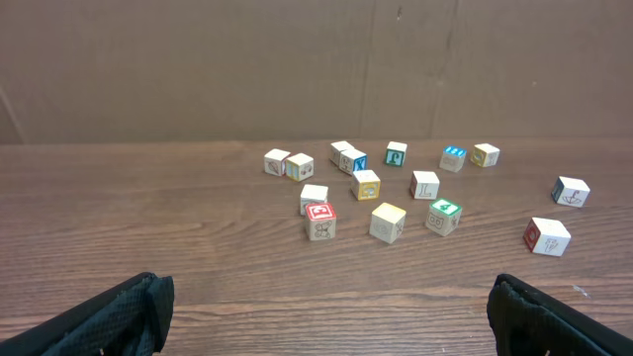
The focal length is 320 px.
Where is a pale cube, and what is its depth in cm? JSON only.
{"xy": [275, 157], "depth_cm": 48.6}
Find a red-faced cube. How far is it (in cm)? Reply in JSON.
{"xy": [319, 212], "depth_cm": 36.7}
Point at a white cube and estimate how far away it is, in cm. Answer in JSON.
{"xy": [570, 193], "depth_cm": 44.2}
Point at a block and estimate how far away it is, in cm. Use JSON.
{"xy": [546, 235], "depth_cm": 35.0}
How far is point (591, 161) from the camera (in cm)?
58.0
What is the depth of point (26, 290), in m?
0.296
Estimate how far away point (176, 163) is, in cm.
52.5
